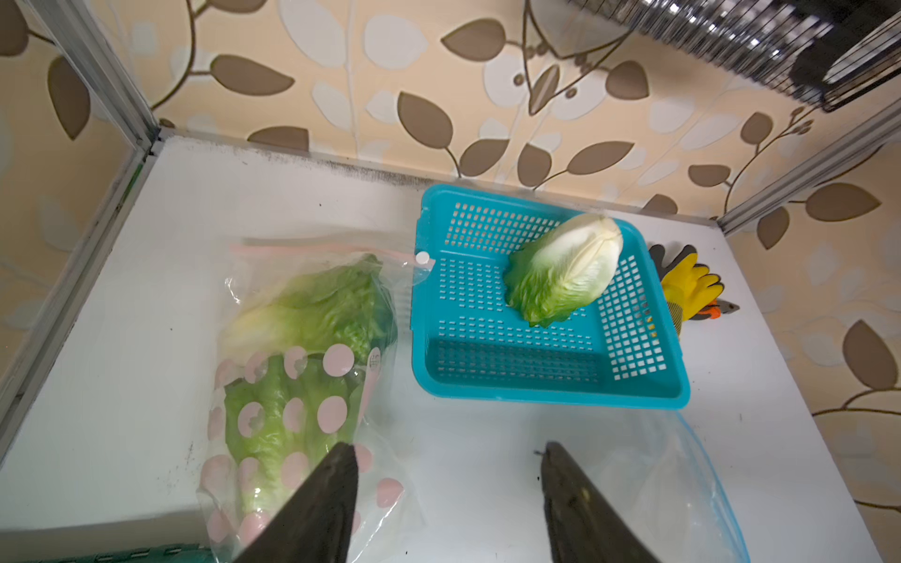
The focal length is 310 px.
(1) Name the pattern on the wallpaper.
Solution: Leaves on branches
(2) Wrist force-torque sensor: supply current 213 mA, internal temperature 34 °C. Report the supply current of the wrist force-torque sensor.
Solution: The supply current is 213 mA.
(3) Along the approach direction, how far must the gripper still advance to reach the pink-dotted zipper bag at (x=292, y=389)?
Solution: Roughly 13.5 centimeters
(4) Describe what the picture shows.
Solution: A gripper is above a white table holding a blue basket with a leafy vegetable in it, a clear bag of greens, another clear bag and a yellow and black glove, with patterned wallpaper behind.
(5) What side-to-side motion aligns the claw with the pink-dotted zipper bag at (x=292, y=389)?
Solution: Left 13.2 centimeters
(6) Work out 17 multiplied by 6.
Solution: 17 multiplied by 6 is 102.
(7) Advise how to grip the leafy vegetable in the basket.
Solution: Gently, around its firm middle
